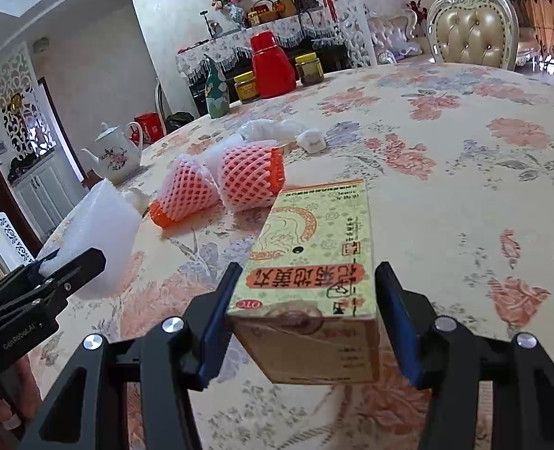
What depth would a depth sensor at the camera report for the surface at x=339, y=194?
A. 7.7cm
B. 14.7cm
B
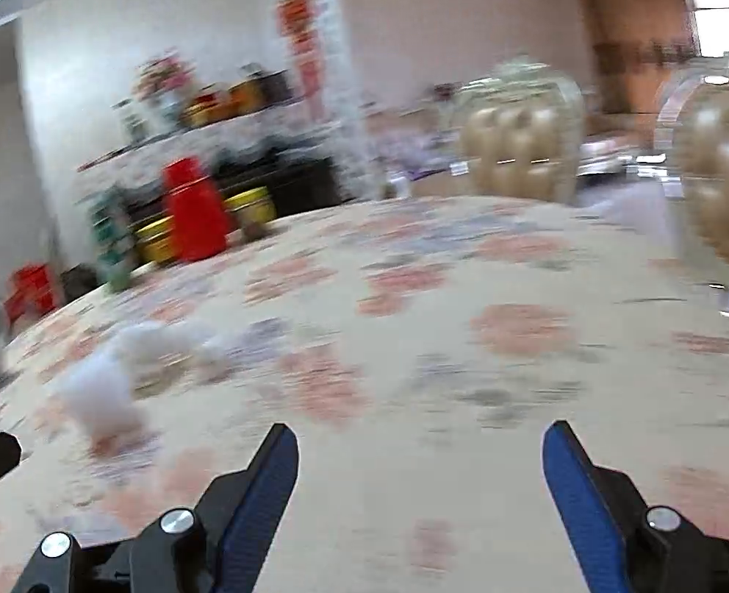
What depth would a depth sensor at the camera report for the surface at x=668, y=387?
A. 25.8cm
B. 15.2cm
A
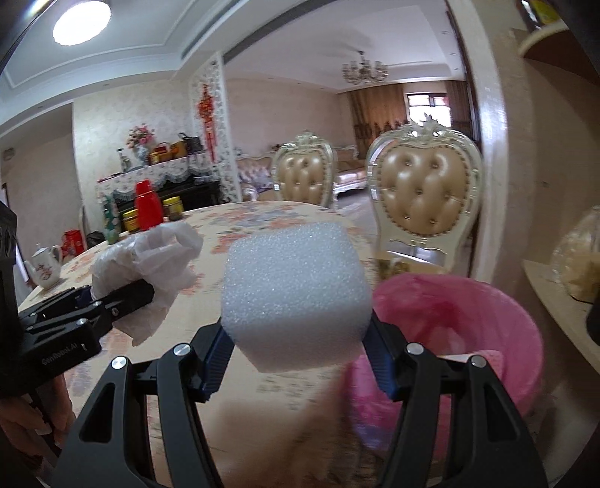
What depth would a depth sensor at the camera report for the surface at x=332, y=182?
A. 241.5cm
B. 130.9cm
B
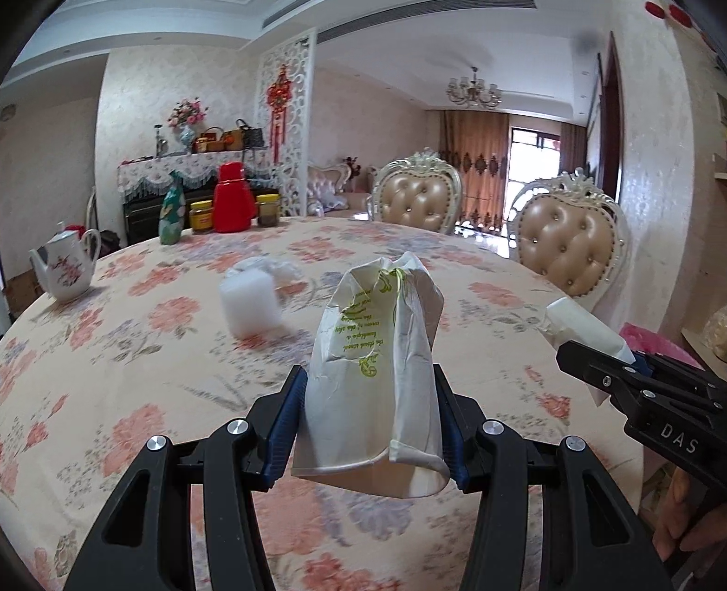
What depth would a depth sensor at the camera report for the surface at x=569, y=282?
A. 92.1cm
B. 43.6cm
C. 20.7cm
A
